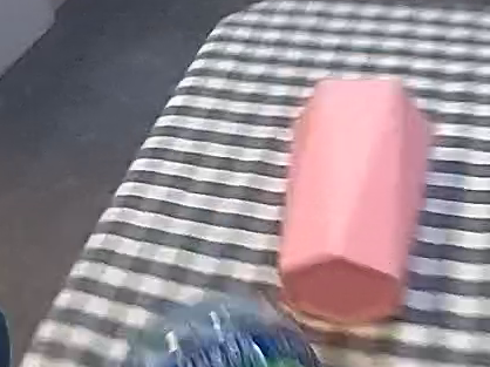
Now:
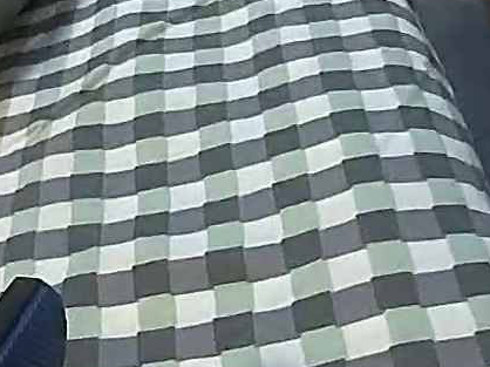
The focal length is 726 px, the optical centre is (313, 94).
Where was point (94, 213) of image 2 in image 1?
out of view
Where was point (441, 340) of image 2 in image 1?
out of view
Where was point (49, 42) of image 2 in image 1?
out of view
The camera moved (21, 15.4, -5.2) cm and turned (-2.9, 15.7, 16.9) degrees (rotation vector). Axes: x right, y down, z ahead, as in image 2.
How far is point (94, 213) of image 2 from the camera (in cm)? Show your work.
Same point in image 1: out of view, so can't triangulate
Depth: about 19.9 cm
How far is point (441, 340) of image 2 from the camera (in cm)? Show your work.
Same point in image 1: out of view, so can't triangulate
Depth: about 15.5 cm
